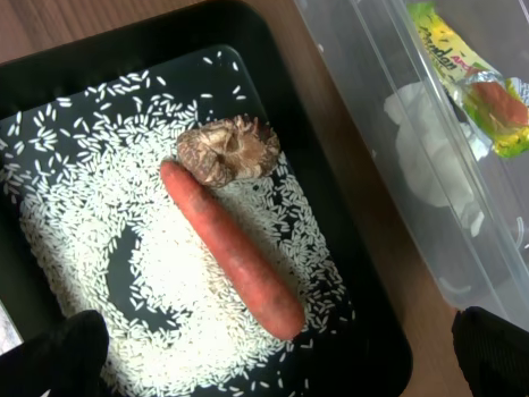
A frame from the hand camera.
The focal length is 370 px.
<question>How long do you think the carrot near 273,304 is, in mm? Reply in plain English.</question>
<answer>Tip to tip, the carrot near 273,304 measures about 135 millimetres.</answer>
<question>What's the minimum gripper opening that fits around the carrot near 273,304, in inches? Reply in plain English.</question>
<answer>Width-wise, the carrot near 273,304 comes in at 0.9 inches.</answer>
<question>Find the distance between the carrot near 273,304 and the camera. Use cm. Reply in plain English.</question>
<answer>The depth of the carrot near 273,304 is 22.4 centimetres.</answer>
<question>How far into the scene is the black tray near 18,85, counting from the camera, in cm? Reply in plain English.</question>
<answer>The black tray near 18,85 is at a depth of 19.5 centimetres.</answer>
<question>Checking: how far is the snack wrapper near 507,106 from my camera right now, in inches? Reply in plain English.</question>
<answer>In camera coordinates, the snack wrapper near 507,106 has a depth of 9.1 inches.</answer>
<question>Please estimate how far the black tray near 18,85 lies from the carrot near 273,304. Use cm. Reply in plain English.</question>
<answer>The 3D distance between the black tray near 18,85 and the carrot near 273,304 comes to 18.6 centimetres.</answer>
